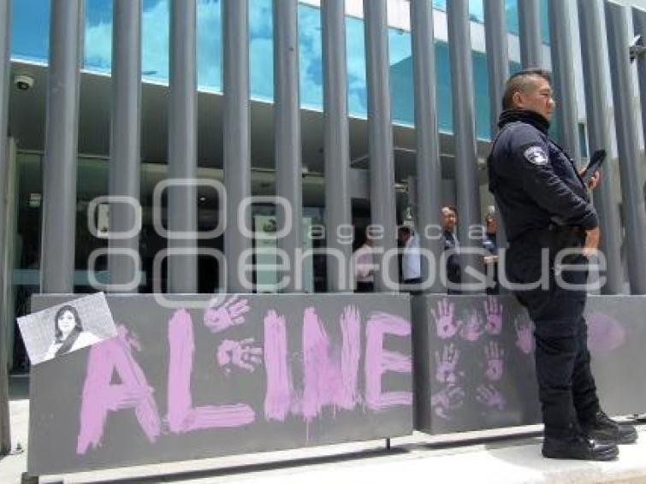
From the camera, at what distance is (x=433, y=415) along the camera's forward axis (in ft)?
11.2

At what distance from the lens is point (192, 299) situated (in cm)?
299

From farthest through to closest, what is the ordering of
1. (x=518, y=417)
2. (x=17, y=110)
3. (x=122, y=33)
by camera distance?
(x=17, y=110), (x=518, y=417), (x=122, y=33)

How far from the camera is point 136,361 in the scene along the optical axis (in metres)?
2.87

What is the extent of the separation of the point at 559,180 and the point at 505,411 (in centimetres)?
131

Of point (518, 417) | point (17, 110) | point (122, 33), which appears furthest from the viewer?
point (17, 110)

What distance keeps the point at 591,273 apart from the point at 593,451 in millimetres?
1236

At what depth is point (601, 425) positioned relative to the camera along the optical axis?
11.5ft

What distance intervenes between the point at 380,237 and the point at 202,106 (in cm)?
624

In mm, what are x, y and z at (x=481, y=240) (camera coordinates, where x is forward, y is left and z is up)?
(3796, -902, 7)

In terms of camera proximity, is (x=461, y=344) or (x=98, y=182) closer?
(x=461, y=344)

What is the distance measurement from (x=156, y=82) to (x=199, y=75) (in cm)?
56

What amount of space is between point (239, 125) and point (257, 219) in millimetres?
5677

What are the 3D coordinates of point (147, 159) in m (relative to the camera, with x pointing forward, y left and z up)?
(12.08, 3.16, 1.49)

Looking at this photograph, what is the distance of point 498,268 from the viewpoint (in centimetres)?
384

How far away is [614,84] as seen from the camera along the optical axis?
14.3ft

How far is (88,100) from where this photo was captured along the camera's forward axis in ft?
29.1

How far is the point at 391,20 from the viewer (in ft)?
29.2

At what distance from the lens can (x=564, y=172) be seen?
3.41 metres

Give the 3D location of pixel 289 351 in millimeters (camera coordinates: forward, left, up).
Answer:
(3156, 158, -519)

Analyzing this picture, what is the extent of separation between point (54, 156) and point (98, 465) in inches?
51.8

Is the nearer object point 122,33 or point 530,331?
point 122,33

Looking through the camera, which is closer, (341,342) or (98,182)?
(341,342)
